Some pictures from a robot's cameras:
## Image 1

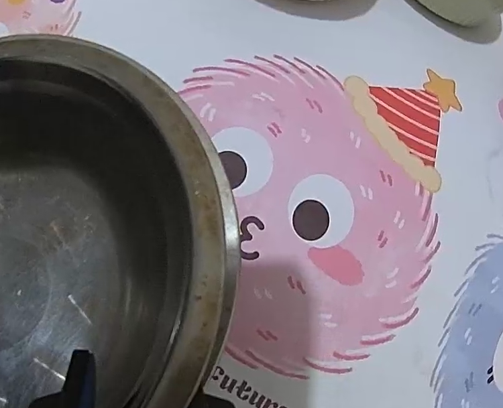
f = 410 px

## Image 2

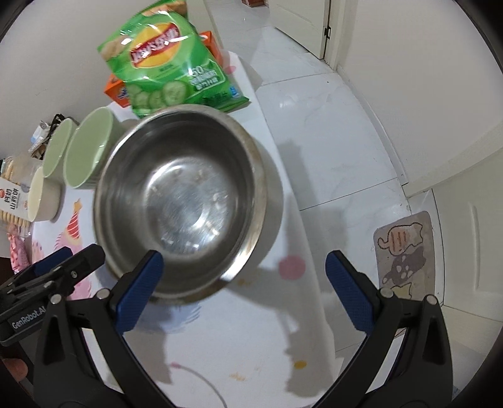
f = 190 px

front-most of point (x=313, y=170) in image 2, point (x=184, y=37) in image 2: Point (x=184, y=37) in image 2
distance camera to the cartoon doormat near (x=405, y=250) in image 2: 27.7 inches
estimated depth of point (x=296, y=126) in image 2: 38.1 inches
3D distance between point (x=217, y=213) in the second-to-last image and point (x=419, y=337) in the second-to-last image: 5.5 inches
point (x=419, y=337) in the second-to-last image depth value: 7.5 inches
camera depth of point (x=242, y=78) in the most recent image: 8.7 inches
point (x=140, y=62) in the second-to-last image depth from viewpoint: 8.0 inches
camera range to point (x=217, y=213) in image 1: 4.4 inches
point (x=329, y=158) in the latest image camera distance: 35.4 inches
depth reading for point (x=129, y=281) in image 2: 2.8 inches
